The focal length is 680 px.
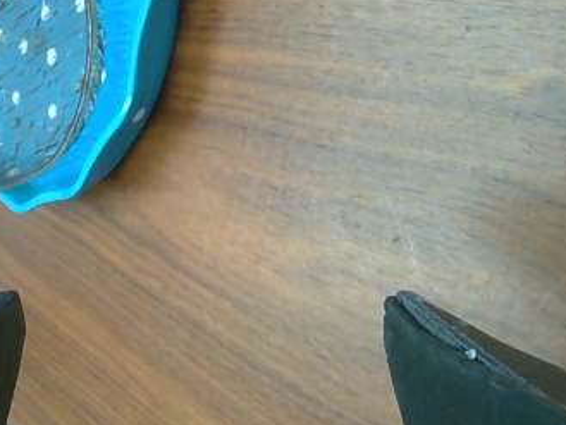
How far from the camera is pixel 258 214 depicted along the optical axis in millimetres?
254

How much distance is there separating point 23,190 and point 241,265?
12.9 cm

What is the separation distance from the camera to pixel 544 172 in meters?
0.19

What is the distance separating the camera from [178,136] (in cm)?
28.1

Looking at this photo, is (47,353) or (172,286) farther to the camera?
(47,353)

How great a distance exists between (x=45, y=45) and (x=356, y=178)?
18.7cm

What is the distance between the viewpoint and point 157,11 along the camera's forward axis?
25.8 cm

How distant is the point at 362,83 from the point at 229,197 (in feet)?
0.23

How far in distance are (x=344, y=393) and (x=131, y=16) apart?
17.2 centimetres

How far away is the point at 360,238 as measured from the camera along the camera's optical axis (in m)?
0.23

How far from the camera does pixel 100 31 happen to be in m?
0.28

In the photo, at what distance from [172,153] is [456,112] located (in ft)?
0.41

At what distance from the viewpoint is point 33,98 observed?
334mm

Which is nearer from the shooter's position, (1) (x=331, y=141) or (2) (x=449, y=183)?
(2) (x=449, y=183)

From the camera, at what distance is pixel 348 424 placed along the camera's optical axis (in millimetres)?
232

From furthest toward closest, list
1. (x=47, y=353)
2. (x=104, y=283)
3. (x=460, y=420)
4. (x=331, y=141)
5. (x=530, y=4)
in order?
(x=47, y=353) > (x=104, y=283) > (x=331, y=141) > (x=530, y=4) > (x=460, y=420)

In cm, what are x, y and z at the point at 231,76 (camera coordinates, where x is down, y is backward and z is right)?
(-5.2, -26.0, -2.0)

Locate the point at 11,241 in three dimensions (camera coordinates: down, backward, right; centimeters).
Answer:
(1.7, -37.7, -15.7)

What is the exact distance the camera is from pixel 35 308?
0.36 metres

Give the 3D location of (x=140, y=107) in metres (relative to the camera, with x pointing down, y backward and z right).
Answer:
(-0.042, -0.270, -0.058)

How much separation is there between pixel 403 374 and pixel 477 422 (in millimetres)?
38

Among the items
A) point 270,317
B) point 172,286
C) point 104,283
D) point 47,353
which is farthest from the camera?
point 47,353

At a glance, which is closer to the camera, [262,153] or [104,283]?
[262,153]
